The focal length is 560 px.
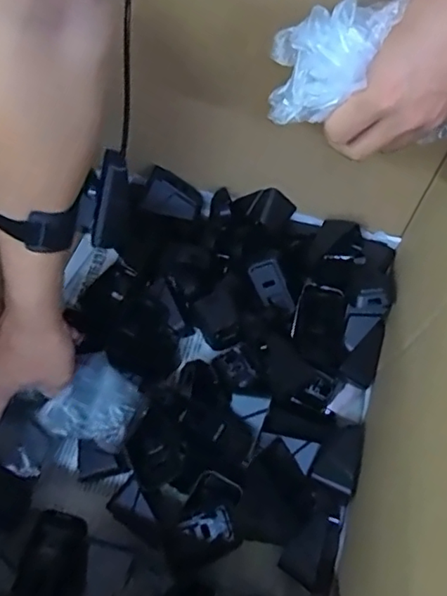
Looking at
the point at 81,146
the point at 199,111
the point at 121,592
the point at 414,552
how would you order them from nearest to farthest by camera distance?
the point at 414,552 → the point at 81,146 → the point at 121,592 → the point at 199,111

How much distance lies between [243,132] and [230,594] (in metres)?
0.413

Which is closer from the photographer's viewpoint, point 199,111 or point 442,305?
point 442,305

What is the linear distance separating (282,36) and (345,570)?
1.345ft

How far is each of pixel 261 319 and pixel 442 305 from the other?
0.202 metres

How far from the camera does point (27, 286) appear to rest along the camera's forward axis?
42.1 cm

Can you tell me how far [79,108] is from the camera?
33.8cm

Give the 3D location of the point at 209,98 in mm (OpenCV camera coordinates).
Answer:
(-12, -188, 518)

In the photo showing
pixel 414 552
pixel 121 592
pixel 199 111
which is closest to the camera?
pixel 414 552

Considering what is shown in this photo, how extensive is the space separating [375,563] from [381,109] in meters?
0.295

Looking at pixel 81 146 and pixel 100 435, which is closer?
pixel 81 146

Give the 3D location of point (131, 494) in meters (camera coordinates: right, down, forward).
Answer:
(-0.080, 0.174, 0.517)

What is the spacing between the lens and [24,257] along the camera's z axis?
405 millimetres

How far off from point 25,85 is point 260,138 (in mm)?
277

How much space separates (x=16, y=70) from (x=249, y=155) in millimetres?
297

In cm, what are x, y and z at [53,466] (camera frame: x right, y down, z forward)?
(-16.3, 16.2, 56.7)

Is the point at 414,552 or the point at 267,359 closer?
the point at 414,552

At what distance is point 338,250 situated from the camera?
1.925 ft

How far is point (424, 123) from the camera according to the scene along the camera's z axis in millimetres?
332

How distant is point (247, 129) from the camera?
53.7cm

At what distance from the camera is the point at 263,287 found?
1.856 ft

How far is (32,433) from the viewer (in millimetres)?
525

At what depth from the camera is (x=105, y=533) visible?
1.731 ft
